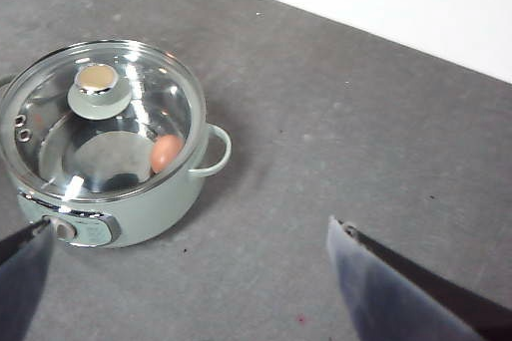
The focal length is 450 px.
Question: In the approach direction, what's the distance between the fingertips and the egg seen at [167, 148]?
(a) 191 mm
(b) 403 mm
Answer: (b)

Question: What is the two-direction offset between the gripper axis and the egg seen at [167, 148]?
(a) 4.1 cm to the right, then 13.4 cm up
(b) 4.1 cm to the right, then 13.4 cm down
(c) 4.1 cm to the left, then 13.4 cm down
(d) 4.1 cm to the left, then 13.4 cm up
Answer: (c)

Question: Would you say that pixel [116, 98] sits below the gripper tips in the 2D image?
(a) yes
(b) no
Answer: (b)

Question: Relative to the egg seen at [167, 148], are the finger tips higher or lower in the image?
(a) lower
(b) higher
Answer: (a)

